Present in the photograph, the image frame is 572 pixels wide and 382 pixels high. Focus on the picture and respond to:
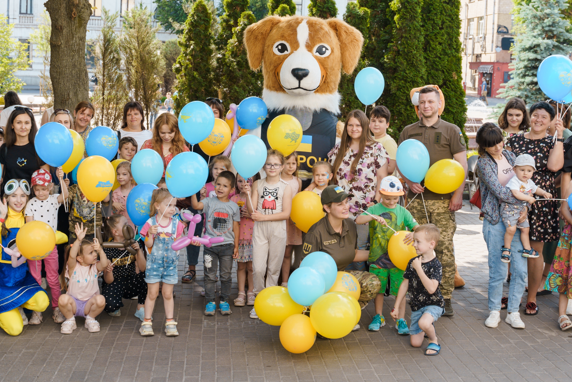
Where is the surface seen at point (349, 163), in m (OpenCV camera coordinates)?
(0.62, -0.27, 7.13)

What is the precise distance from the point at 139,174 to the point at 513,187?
3.36 metres

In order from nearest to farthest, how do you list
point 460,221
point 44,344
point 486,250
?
1. point 44,344
2. point 486,250
3. point 460,221

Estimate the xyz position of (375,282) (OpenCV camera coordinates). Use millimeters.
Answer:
(792, 810, 6507)

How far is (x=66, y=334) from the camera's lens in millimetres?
6289

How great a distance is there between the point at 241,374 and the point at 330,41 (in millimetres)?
4171

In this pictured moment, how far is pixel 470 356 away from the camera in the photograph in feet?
19.8

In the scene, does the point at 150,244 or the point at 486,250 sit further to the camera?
the point at 486,250

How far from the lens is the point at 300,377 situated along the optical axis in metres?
5.50

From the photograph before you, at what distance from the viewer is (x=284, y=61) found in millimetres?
8077

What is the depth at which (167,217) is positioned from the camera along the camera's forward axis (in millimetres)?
6248

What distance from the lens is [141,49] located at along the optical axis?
2230cm

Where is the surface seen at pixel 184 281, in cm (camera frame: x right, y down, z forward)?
(-115, 101, 819)

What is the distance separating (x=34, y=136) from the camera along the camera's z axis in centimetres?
690

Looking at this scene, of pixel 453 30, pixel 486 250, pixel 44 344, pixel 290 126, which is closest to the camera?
pixel 44 344

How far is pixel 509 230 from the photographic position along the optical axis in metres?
6.61

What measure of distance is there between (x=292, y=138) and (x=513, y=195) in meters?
2.12

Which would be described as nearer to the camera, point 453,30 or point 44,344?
point 44,344

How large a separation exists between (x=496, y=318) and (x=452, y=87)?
351 inches

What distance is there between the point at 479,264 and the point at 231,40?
6.74 m

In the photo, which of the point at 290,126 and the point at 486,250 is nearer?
the point at 290,126

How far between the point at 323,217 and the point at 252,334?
1213mm

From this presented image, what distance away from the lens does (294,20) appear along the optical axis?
8.22m
